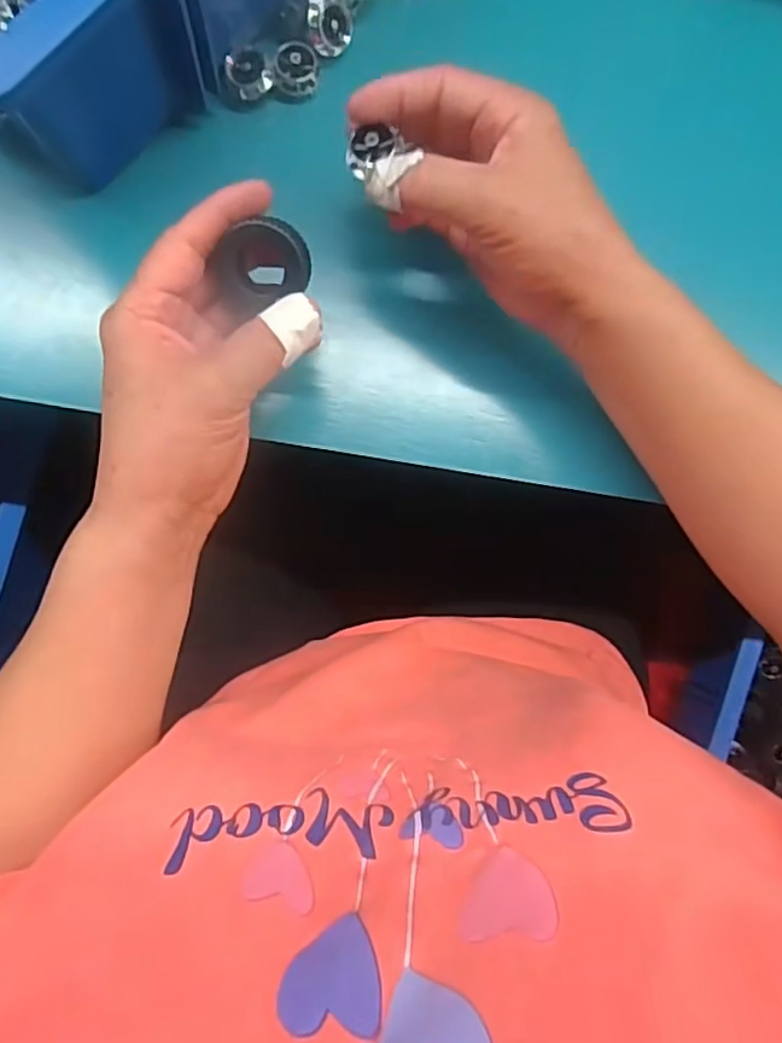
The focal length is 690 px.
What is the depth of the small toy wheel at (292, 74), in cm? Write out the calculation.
Endpoints: (295, 40), (295, 101)
Real size ≈ 3.2 cm
Size in the image = 101 − 40 = 61 px
Distance from the camera = focal length × real size ÷ size in the image = 690 × 3.2 ÷ 61 = 36.2 cm
